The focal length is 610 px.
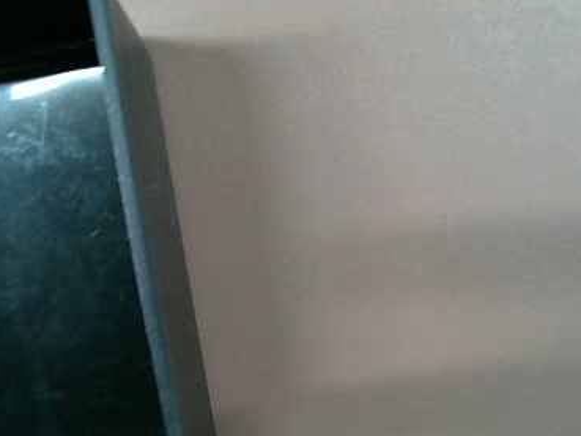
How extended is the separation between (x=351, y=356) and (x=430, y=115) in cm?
10.7

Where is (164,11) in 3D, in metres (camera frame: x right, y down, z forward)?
(-0.051, -0.082, 0.249)

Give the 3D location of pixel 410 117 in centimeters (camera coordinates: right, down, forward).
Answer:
(4.9, -4.1, 25.5)

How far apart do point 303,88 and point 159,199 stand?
0.286 feet

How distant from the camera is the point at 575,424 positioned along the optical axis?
0.885ft

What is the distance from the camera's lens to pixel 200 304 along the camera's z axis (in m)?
0.26

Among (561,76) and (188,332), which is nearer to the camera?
(188,332)

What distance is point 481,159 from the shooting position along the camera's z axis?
25.8 cm

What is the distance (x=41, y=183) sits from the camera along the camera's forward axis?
0.830 feet

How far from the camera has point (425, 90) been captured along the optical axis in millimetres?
254

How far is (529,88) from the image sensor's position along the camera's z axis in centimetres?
25.5

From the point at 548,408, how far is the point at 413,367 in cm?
6.5

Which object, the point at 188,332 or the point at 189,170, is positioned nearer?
the point at 188,332

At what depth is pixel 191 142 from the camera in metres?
0.25

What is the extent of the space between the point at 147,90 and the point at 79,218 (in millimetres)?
72

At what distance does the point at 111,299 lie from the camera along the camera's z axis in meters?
0.26

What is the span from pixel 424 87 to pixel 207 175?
9.6 centimetres

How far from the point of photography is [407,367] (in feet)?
0.87

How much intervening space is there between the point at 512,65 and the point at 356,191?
0.08m

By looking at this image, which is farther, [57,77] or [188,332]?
[57,77]

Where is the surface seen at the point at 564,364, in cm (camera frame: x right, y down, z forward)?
(12.1, 6.5, 26.7)
